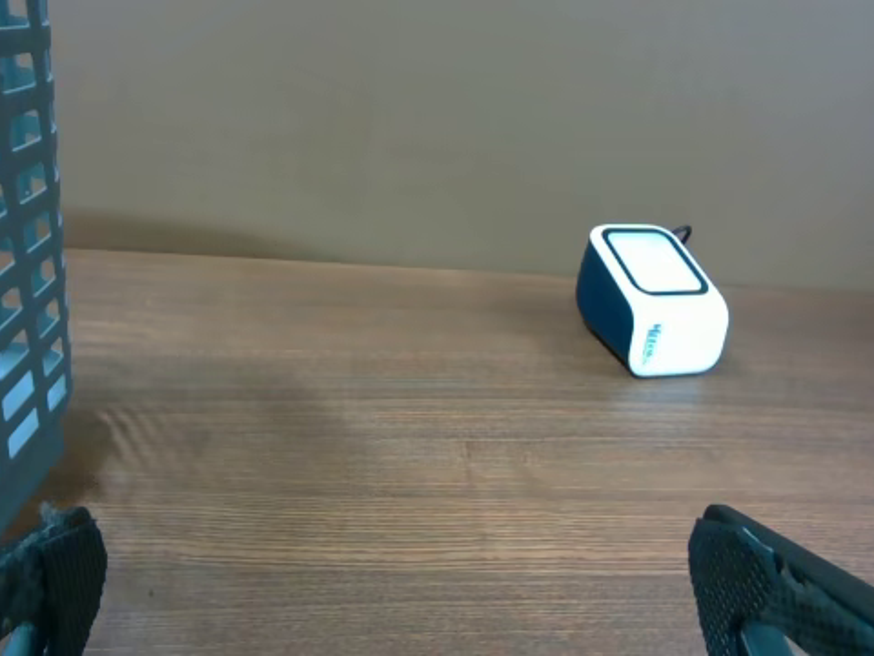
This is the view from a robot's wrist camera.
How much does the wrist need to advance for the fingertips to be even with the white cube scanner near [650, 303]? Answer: 13.9 inches
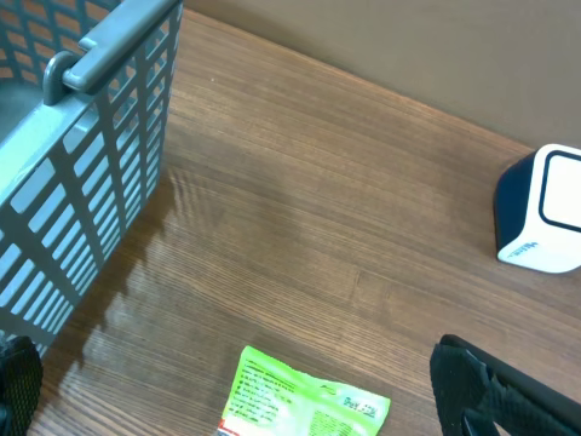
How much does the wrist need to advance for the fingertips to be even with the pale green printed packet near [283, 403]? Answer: 6.5 inches
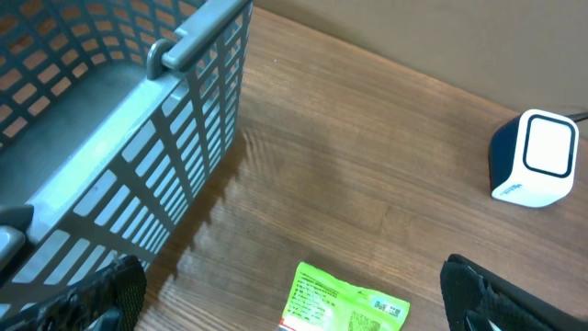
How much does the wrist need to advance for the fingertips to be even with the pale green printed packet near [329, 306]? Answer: 6.5 inches
